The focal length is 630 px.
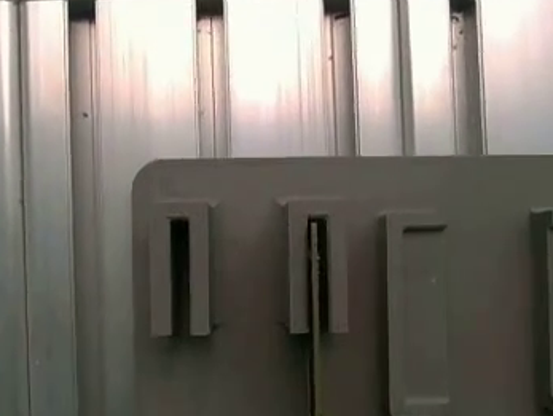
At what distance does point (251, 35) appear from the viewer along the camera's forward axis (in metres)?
0.199

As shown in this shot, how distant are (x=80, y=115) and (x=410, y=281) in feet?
0.369

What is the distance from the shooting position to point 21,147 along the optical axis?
195 mm

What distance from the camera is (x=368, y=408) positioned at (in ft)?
0.605

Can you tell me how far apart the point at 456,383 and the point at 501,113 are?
3.33 inches

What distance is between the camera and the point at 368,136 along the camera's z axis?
0.653 feet

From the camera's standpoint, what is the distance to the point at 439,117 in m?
0.200

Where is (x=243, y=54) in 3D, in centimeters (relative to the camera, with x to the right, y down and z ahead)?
(-1.1, -4.7, 19.9)

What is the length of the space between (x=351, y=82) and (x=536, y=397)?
0.111 meters

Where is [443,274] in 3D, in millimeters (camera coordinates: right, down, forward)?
(48, 19, 182)

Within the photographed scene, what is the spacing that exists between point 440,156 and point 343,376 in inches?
2.81

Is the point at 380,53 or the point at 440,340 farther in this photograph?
the point at 380,53

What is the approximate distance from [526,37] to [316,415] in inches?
5.27

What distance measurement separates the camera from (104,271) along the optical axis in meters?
0.192

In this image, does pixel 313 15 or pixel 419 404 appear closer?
pixel 419 404

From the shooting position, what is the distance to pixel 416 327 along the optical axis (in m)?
0.180

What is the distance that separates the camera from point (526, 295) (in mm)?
189

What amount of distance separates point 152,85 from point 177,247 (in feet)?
0.186

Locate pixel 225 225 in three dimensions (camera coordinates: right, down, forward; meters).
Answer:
(-0.015, 0.005, 0.185)

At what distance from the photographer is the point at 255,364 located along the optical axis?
0.184 metres
